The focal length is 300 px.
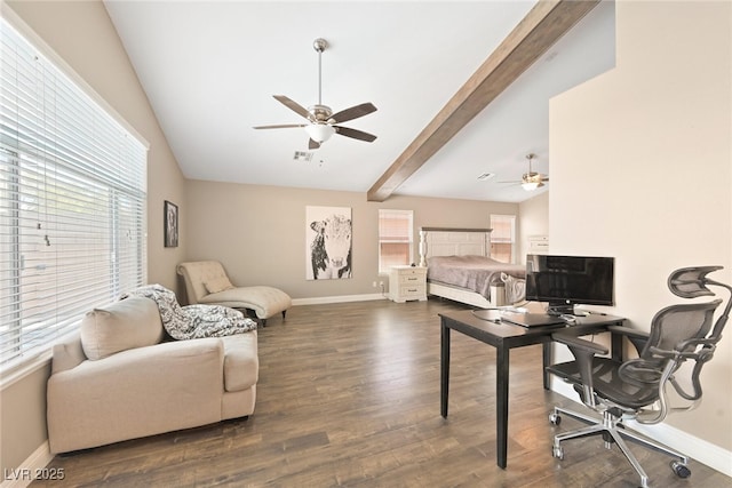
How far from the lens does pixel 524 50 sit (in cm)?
268

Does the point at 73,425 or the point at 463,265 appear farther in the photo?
the point at 463,265

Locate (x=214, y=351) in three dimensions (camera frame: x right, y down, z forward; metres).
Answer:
(-0.98, 0.70, 1.92)

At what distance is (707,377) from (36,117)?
13.4 feet

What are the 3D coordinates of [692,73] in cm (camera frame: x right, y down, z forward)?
(194, -101, 176)

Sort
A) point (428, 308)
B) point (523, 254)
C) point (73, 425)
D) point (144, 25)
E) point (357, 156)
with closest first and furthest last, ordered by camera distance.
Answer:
1. point (73, 425)
2. point (144, 25)
3. point (357, 156)
4. point (428, 308)
5. point (523, 254)

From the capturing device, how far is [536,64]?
312 centimetres

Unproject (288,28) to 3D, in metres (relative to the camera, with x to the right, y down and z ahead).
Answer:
(-0.65, -1.82, 2.48)

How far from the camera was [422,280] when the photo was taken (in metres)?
6.27

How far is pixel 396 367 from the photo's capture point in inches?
116

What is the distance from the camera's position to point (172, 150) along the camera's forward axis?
4.27 m

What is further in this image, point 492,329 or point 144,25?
point 144,25

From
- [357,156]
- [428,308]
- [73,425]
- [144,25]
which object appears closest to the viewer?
[73,425]

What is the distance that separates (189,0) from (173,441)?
3.13 meters

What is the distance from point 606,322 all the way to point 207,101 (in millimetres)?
4252

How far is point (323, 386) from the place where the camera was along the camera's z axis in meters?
2.55

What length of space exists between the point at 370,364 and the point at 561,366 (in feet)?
5.65

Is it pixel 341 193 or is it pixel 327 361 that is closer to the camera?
pixel 327 361

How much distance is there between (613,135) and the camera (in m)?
2.16

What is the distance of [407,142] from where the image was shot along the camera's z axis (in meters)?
4.48

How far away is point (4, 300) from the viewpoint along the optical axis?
141 cm

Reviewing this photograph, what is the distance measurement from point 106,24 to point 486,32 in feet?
10.4

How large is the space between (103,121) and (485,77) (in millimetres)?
3458
